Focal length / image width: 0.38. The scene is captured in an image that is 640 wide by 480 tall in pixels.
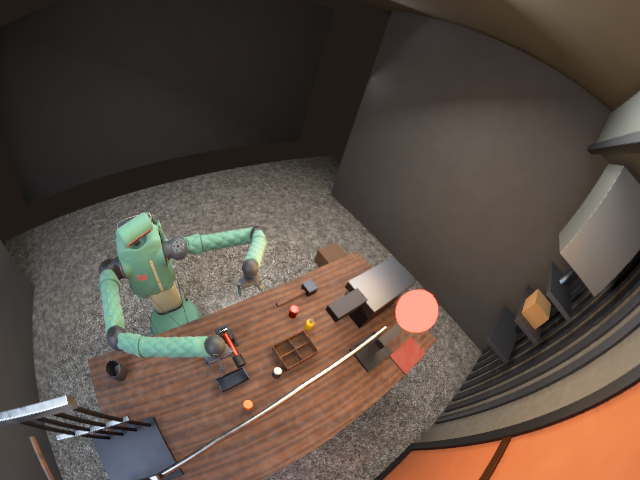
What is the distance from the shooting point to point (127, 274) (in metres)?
1.12

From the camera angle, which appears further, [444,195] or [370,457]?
[444,195]

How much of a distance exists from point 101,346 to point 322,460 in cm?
235.5

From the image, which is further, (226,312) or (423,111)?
(423,111)

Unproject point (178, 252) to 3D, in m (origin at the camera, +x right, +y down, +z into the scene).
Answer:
(-0.851, 0.075, 1.306)

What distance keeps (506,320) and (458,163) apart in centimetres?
175.1

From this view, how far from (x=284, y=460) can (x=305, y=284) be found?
1170 mm

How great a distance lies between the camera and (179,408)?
96.9cm

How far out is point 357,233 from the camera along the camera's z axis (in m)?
3.72

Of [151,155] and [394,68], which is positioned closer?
[394,68]

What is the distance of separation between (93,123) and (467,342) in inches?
260.99

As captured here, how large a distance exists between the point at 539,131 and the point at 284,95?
181.95 inches

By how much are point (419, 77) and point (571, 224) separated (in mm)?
2293

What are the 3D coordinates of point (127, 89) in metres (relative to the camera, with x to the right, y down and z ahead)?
(-3.096, -2.420, 2.543)

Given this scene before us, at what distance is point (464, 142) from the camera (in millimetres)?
2217

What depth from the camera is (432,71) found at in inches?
85.05

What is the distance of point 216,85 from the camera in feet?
11.62

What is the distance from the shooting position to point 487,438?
0.88 metres

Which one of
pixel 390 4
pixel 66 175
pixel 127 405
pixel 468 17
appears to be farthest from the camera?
pixel 66 175

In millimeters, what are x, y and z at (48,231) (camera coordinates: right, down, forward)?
(-4176, -131, 2086)

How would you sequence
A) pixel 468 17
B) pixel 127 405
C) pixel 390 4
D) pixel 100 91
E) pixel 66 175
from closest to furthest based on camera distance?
pixel 127 405
pixel 468 17
pixel 390 4
pixel 100 91
pixel 66 175

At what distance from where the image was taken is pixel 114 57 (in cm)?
201.6

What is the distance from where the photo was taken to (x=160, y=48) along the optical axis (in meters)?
2.43
